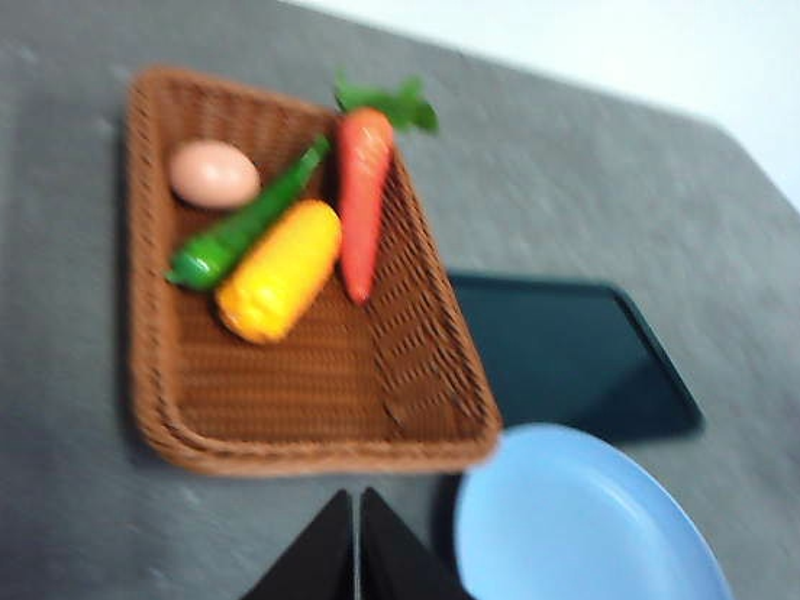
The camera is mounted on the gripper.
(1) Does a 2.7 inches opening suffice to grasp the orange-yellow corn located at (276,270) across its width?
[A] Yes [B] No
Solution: [A] Yes
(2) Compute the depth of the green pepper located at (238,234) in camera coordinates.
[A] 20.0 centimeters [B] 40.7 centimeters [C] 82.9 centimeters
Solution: [B] 40.7 centimeters
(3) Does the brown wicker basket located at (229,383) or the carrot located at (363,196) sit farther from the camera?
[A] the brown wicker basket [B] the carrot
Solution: [B] the carrot
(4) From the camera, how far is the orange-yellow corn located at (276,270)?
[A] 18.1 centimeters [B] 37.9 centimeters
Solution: [B] 37.9 centimeters
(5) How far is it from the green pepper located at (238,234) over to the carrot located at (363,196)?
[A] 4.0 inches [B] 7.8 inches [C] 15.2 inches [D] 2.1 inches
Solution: [A] 4.0 inches
